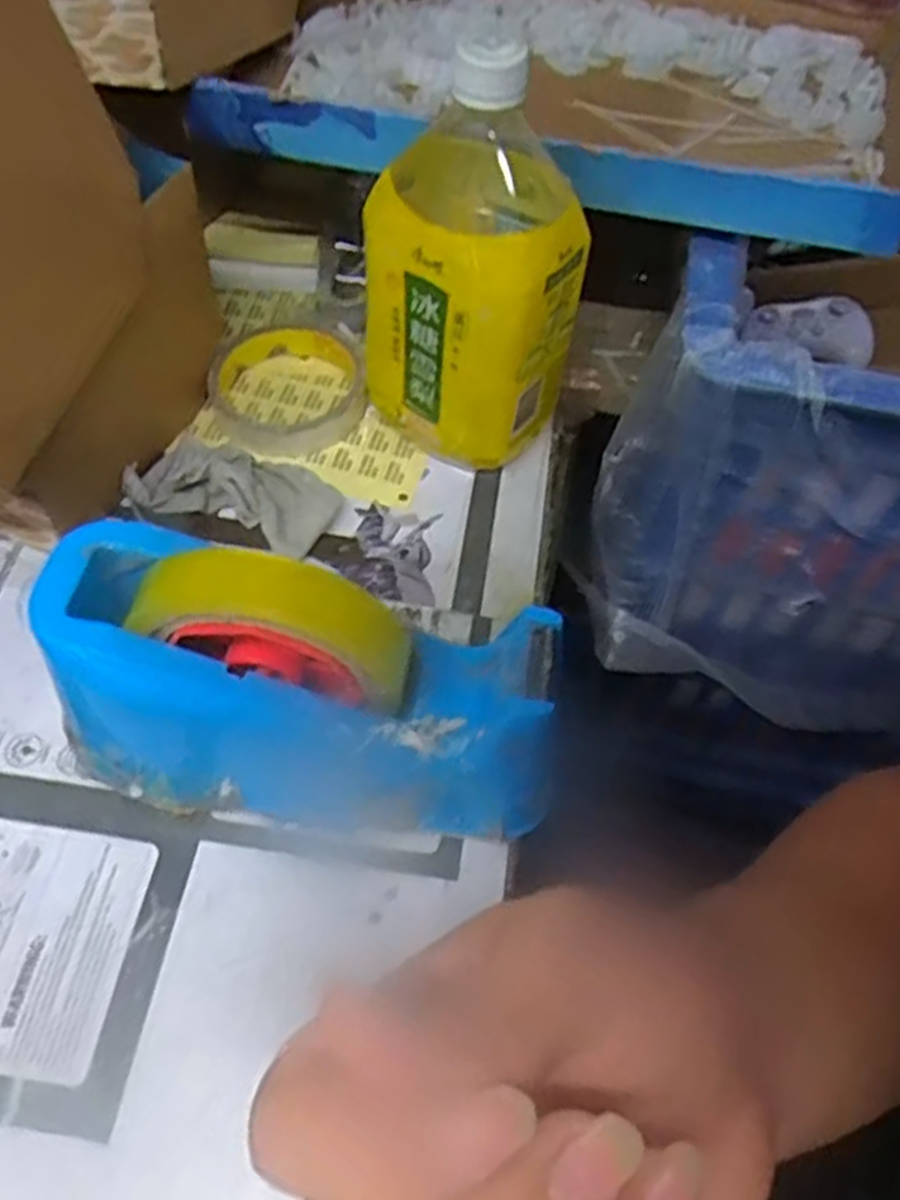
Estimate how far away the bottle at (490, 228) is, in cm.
42.2
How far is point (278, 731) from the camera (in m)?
0.303
